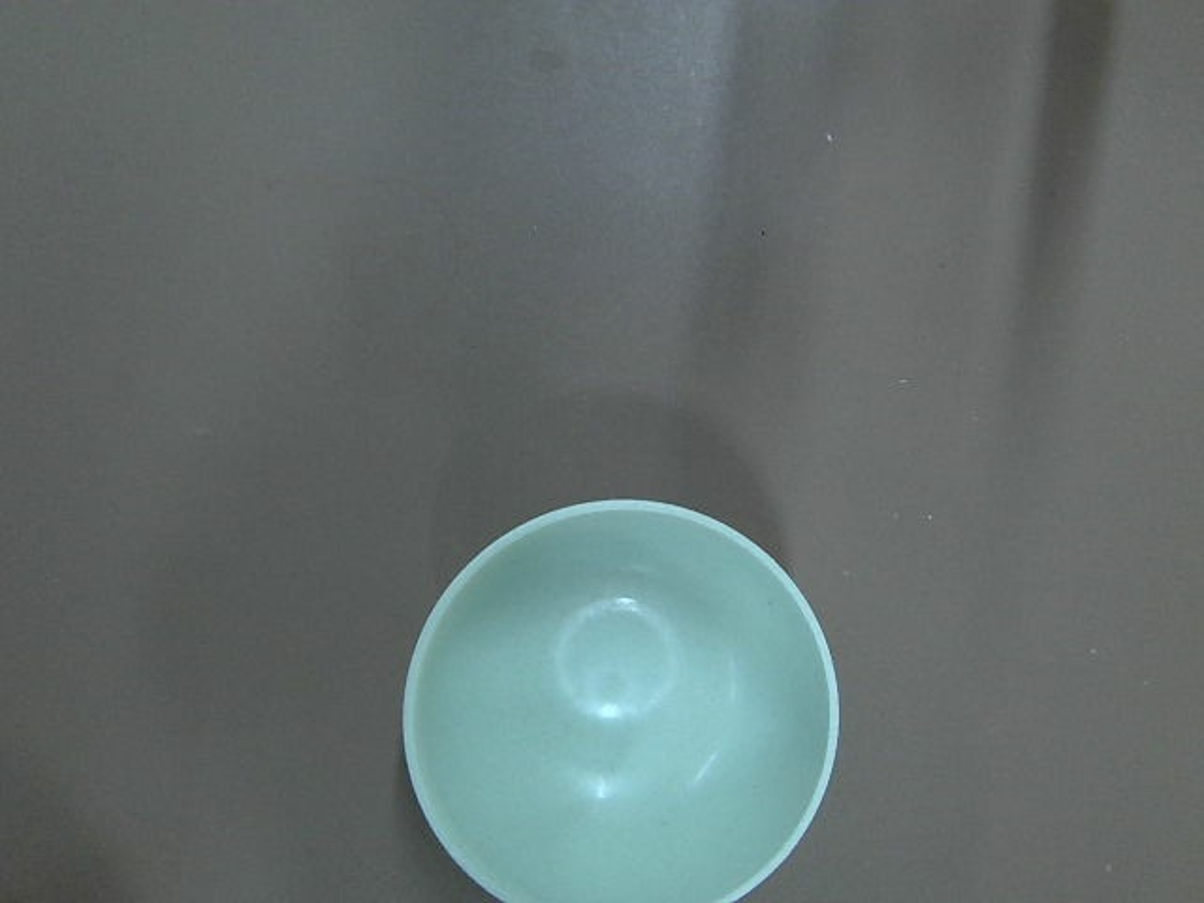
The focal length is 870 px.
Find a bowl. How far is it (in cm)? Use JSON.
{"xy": [621, 706], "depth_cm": 32.0}
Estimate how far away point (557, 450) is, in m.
0.326
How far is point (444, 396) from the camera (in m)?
0.323
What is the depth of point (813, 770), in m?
0.276
